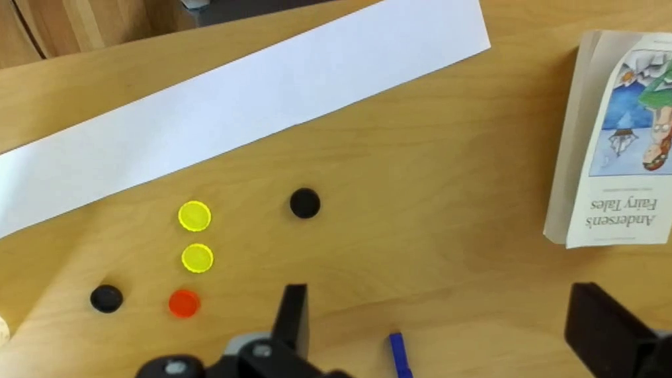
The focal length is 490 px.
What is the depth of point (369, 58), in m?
0.466
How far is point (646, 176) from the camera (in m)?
0.469
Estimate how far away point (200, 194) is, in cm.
50.2
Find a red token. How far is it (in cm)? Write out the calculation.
Position in the image: (184, 303)
Endpoints: (168, 304), (200, 304)
Apparent span = 200 - 168 = 32 px
True span ~ 3.6 cm
Depth = focal length * true span / apparent span = 490 * 3.6 / 32 = 55.1 cm
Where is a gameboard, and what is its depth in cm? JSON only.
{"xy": [405, 377], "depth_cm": 54.4}
